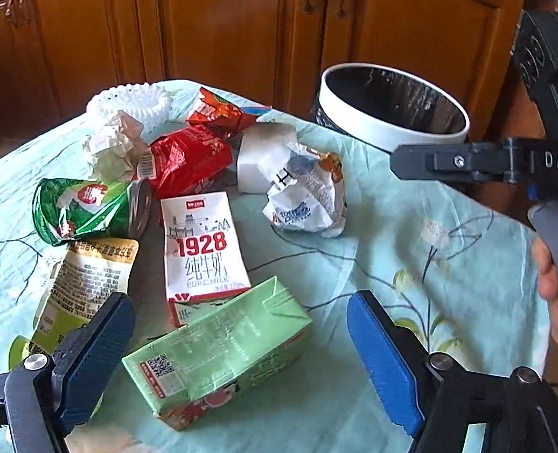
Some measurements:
What's the depth of the green carton @ <219, 365> in this frame, in meters? A rough figure will do. Just the number. Answer: 0.13
is the point at <481, 116> further away than 0.5 meters from cam
Write 1 for yes and 0 for no. Answer: 1
How far into the scene is the crumpled cartoon wrapper @ <305, 189>, counting from the camera, in meters? A rough figure will do. Just the number. Answer: 0.21
How far from the green bag @ <82, 208> is the green carton @ <219, 365>, in meters? A rough figure will do. Just the number. Answer: 0.15
Is the distance from the camera to the point at <377, 18> smaller than the distance from the camera to the red bag @ <189, 162>? Write 1 for yes and 0 for no. Answer: 0
Tell me which of the white-rimmed bin @ <394, 111> and the green bag @ <82, 208> sits nearer to the lens. Answer: green bag
